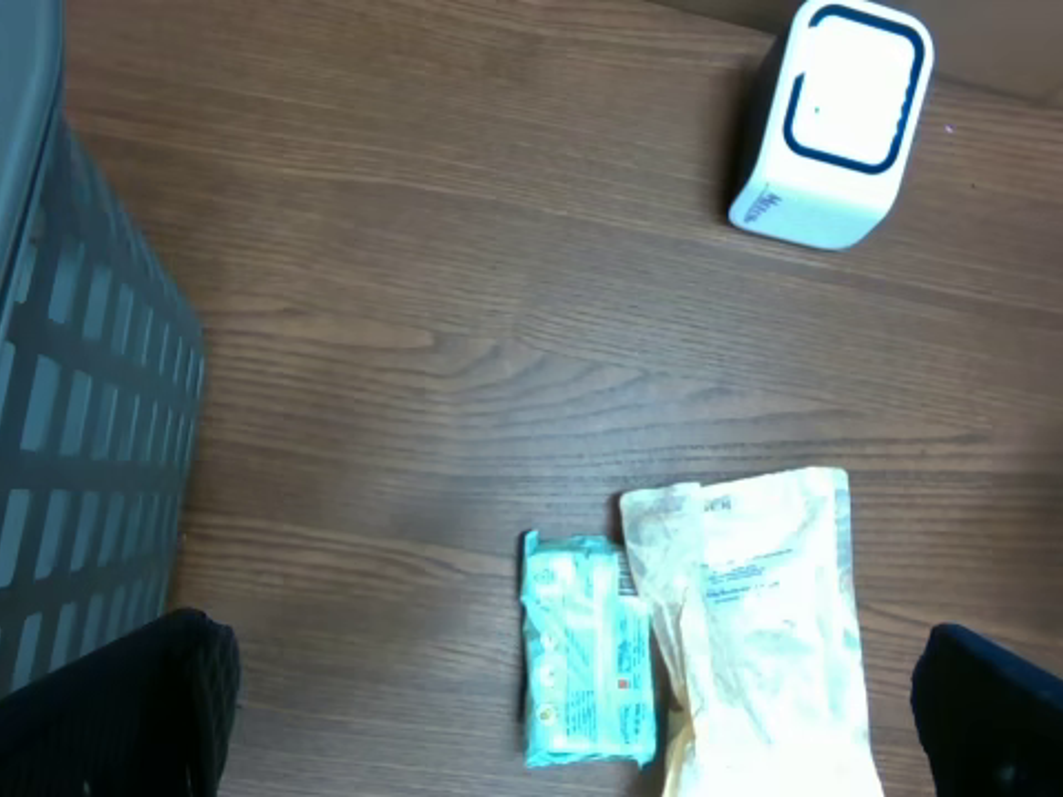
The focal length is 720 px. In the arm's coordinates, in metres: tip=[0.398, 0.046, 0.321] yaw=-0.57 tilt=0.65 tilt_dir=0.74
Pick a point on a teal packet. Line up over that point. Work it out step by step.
Teal packet: at (590, 720)
Going straight down, the gripper lands at: (460, 551)
Error right in the image ≈ 0.069 m
Error up in the image ≈ -0.088 m
Image right, in the arm's axes = (cos(yaw), sin(yaw)) = (cos(-0.57), sin(-0.57)) = (0.842, -0.540)
Image up, in the arm's axes = (-sin(yaw), cos(yaw)) = (0.540, 0.842)
Move = error right * image right + error up * image up = 0.069 * (0.842, -0.540) + (-0.088) * (0.540, 0.842) = (0.011, -0.111) m
New position = tip + move = (0.398, 0.046) + (0.011, -0.111) = (0.409, -0.065) m
Distance to move = sqrt(0.011^2 + (-0.111)^2) = 0.112 m
Lined up before the move (within 0.02 m)? 0.112 >= 0.02, so no
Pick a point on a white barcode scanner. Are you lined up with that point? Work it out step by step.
White barcode scanner: at (844, 74)
Going straight down, the gripper lands at: (460, 551)
Error right in the image ≈ 0.207 m
Error up in the image ≈ 0.273 m
Image right, in the arm's axes = (cos(yaw), sin(yaw)) = (cos(-0.57), sin(-0.57)) = (0.842, -0.540)
Image up, in the arm's axes = (-sin(yaw), cos(yaw)) = (0.540, 0.842)
Move = error right * image right + error up * image up = 0.207 * (0.842, -0.540) + 0.273 * (0.540, 0.842) = (0.322, 0.118) m
New position = tip + move = (0.398, 0.046) + (0.322, 0.118) = (0.720, 0.164) m
Distance to move = sqrt(0.322^2 + 0.118^2) = 0.343 m
Lined up (within 0.02 m)? 0.343 >= 0.02, so no
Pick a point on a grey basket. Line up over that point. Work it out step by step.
Grey basket: at (32, 335)
Going straight down, the gripper lands at: (460, 551)
Error right in the image ≈ -0.121 m
Error up in the image ≈ 0.063 m
Image right, in the arm's axes = (cos(yaw), sin(yaw)) = (cos(-0.57), sin(-0.57)) = (0.842, -0.540)
Image up, in the arm's axes = (-sin(yaw), cos(yaw)) = (0.540, 0.842)
Move = error right * image right + error up * image up = -0.121 * (0.842, -0.540) + 0.063 * (0.540, 0.842) = (-0.068, 0.118) m
New position = tip + move = (0.398, 0.046) + (-0.068, 0.118) = (0.330, 0.164) m
Distance to move = sqrt((-0.068)^2 + 0.118^2) = 0.136 m
Lined up before the move (within 0.02 m)? 0.136 >= 0.02, so no
